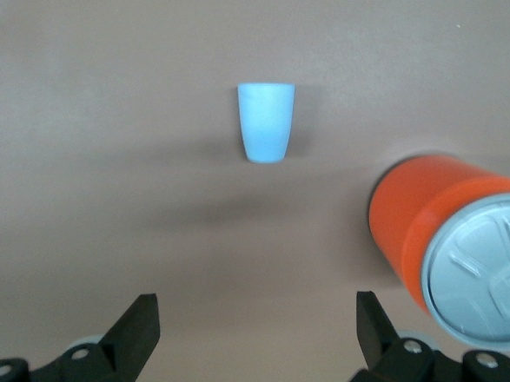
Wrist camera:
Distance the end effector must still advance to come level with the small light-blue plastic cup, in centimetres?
The small light-blue plastic cup is 28.6 cm ahead.
